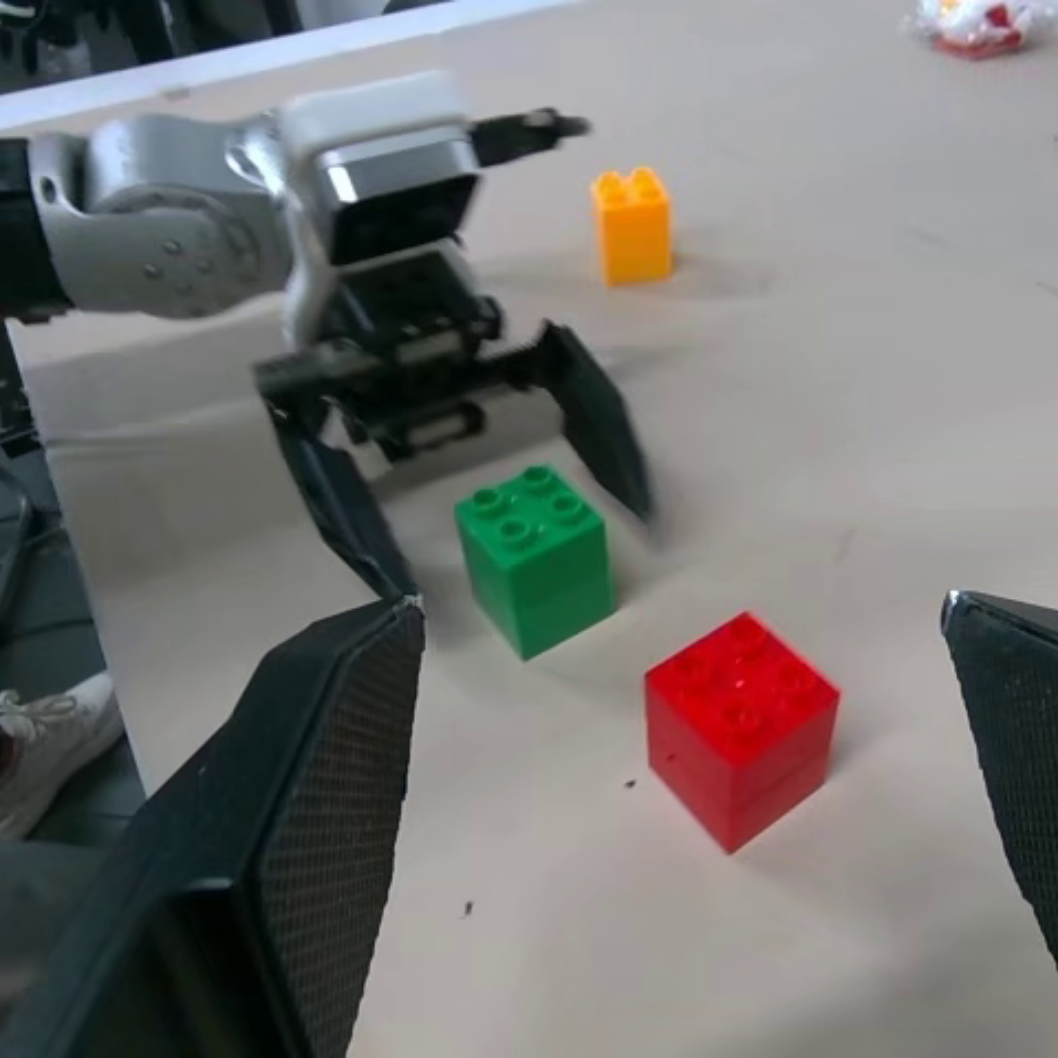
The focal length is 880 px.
(1) How wide does the hand have to open to take the yellow cube at column 629, row 203? Tell me briefly.
Solution: Something like 31 mm.
(2) Roughly how far is the yellow cube at column 629, row 203 from the green cube at column 532, row 538 in the actual scene? Tell me briefly.
Solution: Somewhere around 210 mm.
(3) From the image, estimate how long the yellow cube at column 629, row 203 really is. Tell me briefly.
Solution: Probably 45 mm.
